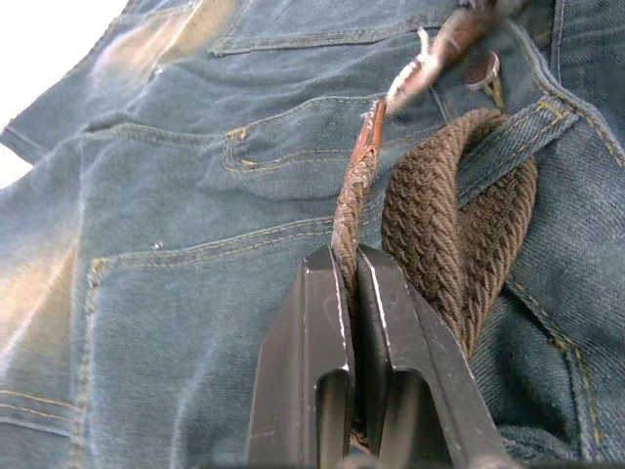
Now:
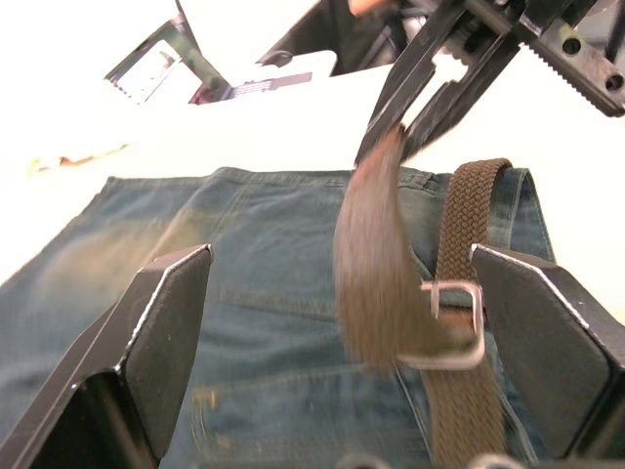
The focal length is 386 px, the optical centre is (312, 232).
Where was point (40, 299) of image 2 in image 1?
[94, 88]
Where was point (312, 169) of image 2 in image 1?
out of view
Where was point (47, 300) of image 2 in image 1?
[99, 87]
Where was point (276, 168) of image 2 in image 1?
out of view
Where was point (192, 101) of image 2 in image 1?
out of view
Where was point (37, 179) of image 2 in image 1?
out of view
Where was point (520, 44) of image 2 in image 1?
out of view
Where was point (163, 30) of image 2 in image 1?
out of view
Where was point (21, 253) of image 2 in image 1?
[75, 58]
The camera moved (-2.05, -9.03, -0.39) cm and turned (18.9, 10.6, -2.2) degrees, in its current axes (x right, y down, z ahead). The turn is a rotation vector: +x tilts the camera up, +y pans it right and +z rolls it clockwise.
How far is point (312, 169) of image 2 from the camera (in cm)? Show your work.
Match in image 1: out of view, so can't triangulate
Depth by eye ≈ 40.2 cm
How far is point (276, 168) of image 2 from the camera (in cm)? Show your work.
Match in image 1: out of view, so can't triangulate
Depth by eye ≈ 42.1 cm
